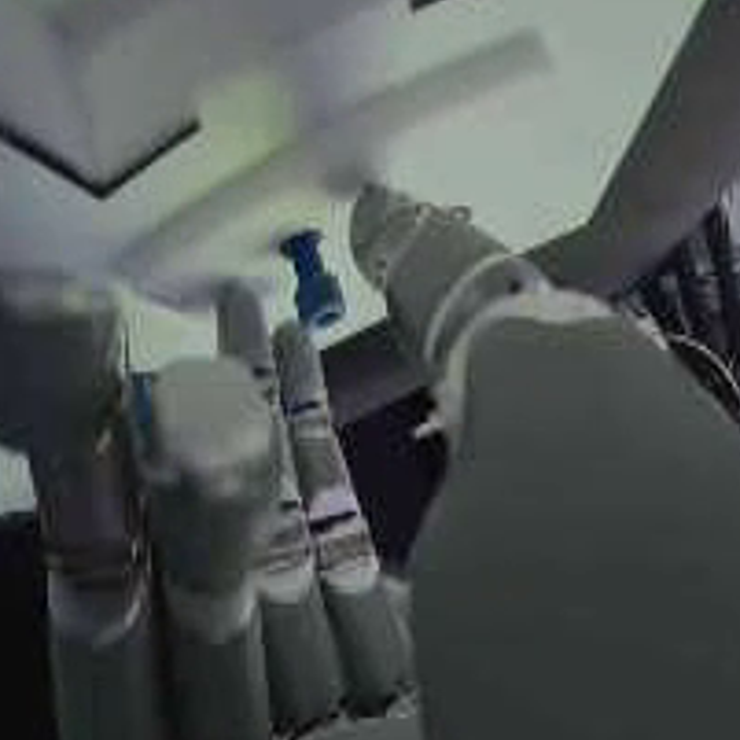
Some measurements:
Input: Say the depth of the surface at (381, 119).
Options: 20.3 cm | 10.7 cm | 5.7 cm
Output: 10.7 cm
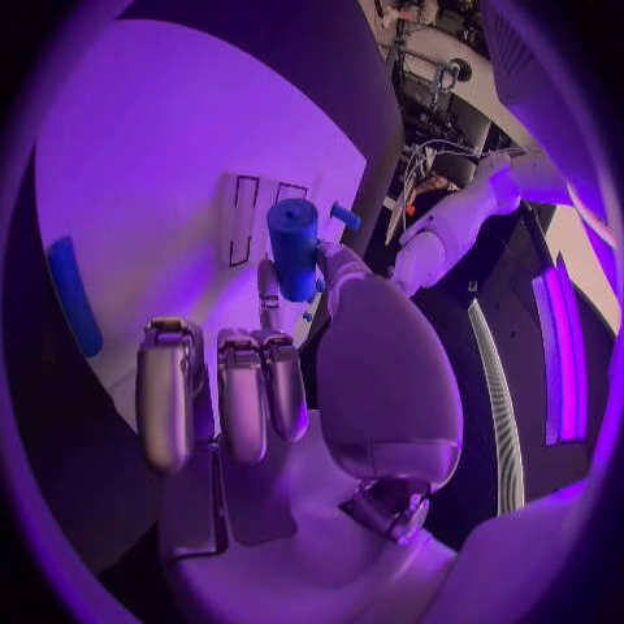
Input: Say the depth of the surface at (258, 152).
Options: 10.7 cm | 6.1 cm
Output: 10.7 cm
